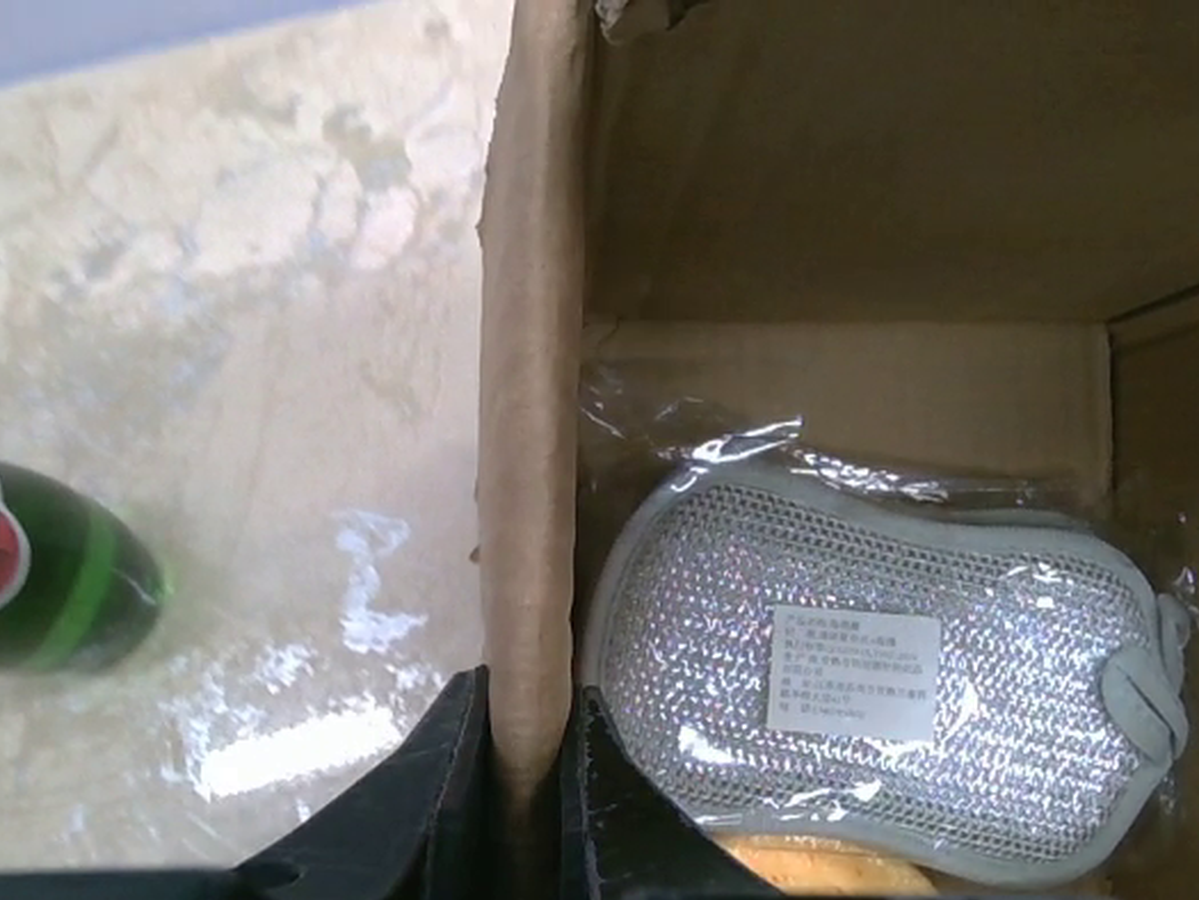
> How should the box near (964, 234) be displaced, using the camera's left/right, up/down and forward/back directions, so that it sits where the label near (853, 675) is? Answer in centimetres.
2.1 left, 10.5 down, 1.7 forward
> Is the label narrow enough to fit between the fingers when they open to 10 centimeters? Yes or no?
Yes
